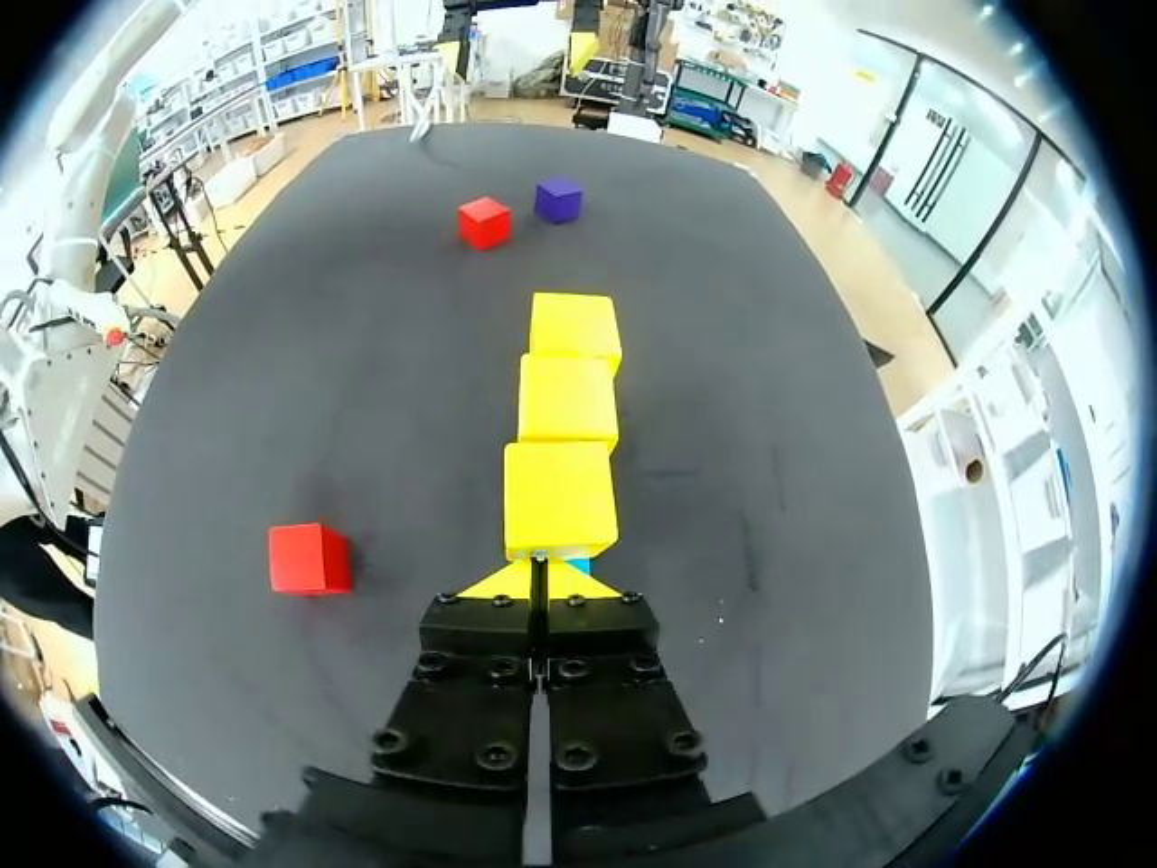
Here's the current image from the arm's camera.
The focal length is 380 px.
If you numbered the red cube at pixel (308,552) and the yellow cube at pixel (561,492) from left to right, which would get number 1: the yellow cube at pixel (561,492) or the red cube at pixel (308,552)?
the red cube
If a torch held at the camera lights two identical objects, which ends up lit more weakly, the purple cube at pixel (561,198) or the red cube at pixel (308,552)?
the purple cube
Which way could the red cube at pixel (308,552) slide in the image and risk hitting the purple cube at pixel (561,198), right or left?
right
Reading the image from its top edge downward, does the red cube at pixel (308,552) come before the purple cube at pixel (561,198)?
no
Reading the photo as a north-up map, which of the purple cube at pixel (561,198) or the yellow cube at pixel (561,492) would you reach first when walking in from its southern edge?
the yellow cube
